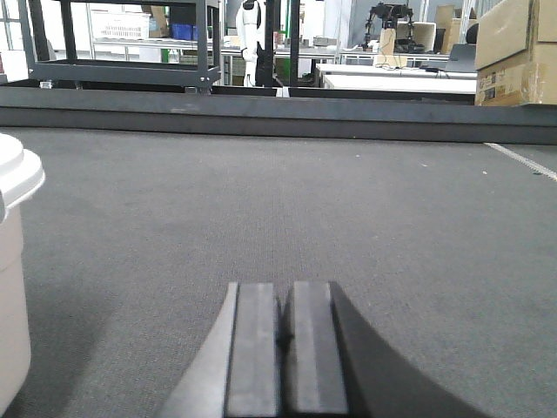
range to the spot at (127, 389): 11.1 inches
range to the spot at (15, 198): 11.0 inches
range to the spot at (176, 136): 37.4 inches
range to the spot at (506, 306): 14.4 inches
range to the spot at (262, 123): 37.6 inches
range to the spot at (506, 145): 35.2 inches
